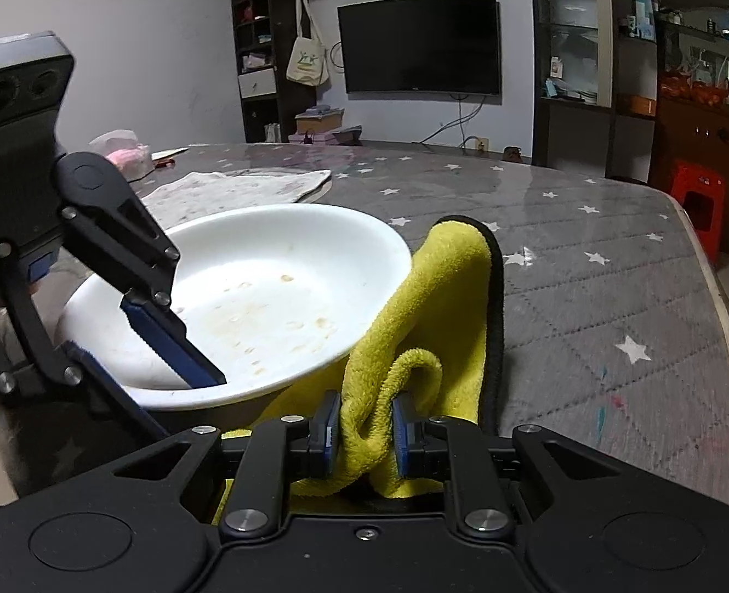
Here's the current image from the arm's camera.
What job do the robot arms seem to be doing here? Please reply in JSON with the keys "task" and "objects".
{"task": "wiping a stained white dish with a cloth", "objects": ["white dish", "yellow cloth"]}
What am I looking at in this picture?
Two black robotic grippers are working at a table with a star-patterned grey cover, one holding a yellow cloth and the other at a white dish, with a living room and a wall-mounted screen behind.
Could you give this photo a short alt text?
A robot gripper pinches a yellow cloth beside a white dish while another gripper reaches over the dish.
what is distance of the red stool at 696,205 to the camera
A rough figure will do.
The red stool at 696,205 sits about 146 cm away.
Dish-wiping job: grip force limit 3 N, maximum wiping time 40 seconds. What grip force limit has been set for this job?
3 N
